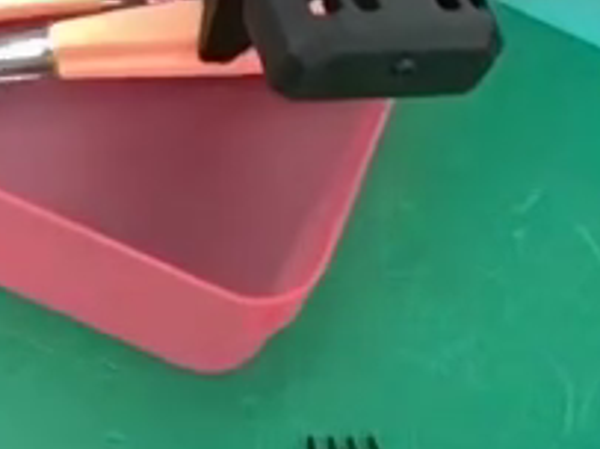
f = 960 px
Tell me which of the spot at (320, 87) and the spot at (332, 406) sits nearer to the lens. Format: JSON
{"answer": "spot at (320, 87)"}

Camera-to-spot at (530, 314) range, in mm? Format: JSON
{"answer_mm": 322}

In this picture, how far from the camera is the spot at (367, 397), in mm? Format: JSON
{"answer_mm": 295}

If you measured straight from the spot at (57, 113) to the spot at (574, 285) with a ruler, what would you get, in mm? Format: JSON
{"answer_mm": 181}

What is the depth value of the spot at (453, 125), in mm? Format: JSON
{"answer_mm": 356}

How far away does the spot at (57, 113) sit from the point where this was shot, in mm? Format: JSON
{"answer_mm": 321}

Under 540 mm from the camera, the spot at (574, 285)? Format: JSON
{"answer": true}

